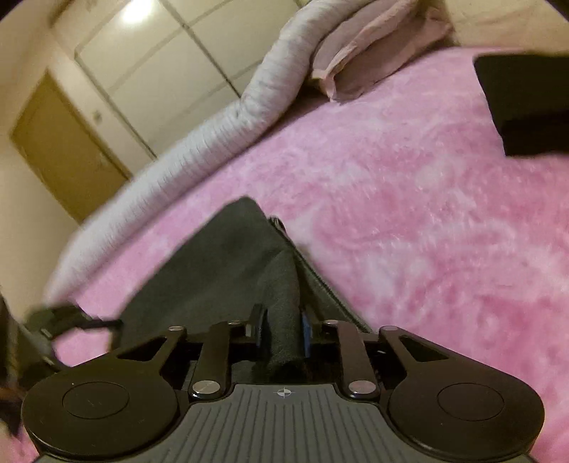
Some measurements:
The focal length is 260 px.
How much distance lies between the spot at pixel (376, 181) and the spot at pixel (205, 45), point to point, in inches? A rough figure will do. ~84 in
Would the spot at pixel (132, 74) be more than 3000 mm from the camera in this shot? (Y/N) N
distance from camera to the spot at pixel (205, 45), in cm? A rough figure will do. ~159 cm
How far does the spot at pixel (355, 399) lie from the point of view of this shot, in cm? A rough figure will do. ~5 cm
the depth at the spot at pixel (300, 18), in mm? ~573 mm
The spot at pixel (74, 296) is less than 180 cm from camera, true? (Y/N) Y
